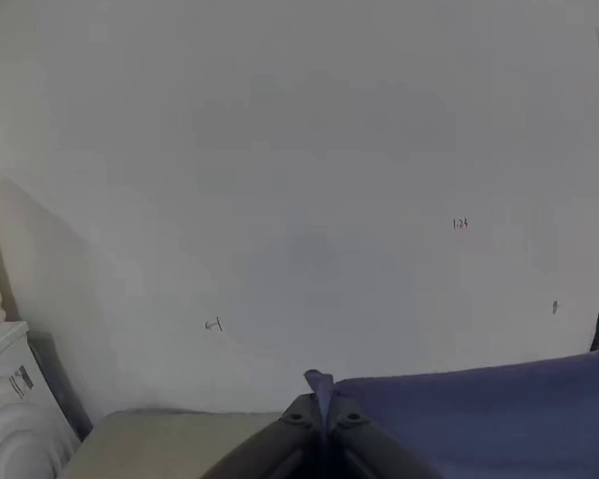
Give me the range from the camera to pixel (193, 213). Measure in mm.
744
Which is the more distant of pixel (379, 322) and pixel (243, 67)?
pixel (379, 322)
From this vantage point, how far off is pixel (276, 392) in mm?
835
